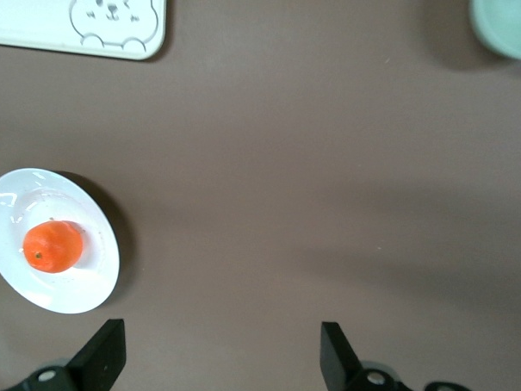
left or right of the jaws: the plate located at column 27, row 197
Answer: I'd say left.
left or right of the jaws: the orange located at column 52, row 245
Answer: I'd say left.
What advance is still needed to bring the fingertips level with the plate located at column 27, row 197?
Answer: Close to 32.6 centimetres.
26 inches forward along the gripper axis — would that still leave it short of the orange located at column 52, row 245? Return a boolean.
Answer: False
